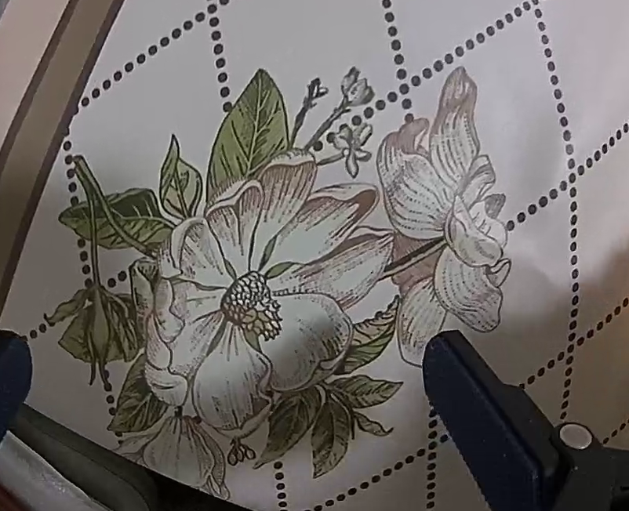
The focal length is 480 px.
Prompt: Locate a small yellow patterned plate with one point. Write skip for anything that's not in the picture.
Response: skip

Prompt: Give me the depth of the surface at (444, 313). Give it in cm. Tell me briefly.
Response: The camera depth at the surface at (444, 313) is 15.9 cm.

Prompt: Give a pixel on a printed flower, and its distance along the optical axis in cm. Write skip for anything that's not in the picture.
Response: (267, 279), 15.5 cm

